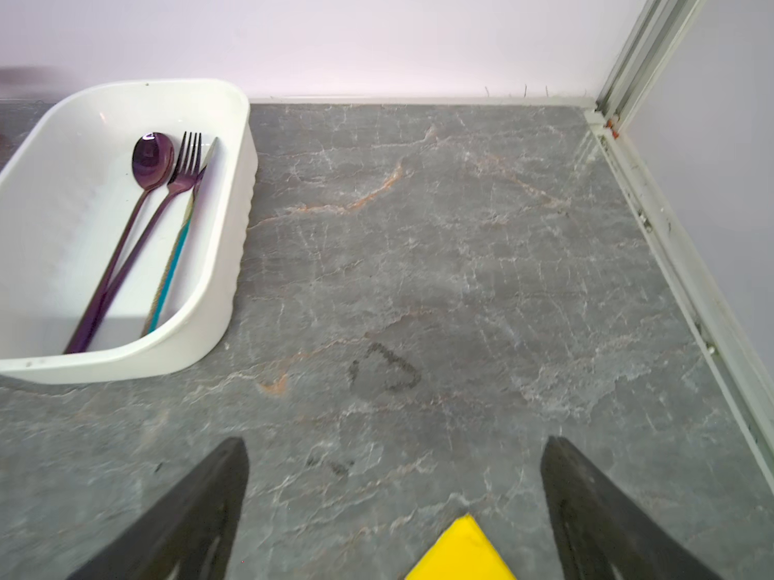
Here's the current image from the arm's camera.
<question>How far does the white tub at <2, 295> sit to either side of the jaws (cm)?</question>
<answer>left: 26.0 cm</answer>
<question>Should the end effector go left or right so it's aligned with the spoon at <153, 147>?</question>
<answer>left</answer>
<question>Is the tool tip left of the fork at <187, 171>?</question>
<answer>no</answer>
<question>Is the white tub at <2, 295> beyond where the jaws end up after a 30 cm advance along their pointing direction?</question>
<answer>no</answer>
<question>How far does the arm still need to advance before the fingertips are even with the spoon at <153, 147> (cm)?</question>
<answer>27.2 cm</answer>
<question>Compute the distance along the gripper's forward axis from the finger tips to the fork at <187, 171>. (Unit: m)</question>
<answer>0.264 m</answer>
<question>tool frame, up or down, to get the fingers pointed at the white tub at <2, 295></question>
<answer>down</answer>
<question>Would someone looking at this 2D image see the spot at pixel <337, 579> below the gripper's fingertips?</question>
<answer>yes</answer>
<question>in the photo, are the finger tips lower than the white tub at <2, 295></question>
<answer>yes</answer>
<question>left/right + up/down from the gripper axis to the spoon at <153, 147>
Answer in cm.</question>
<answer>left: 22.0 cm, up: 3.0 cm</answer>
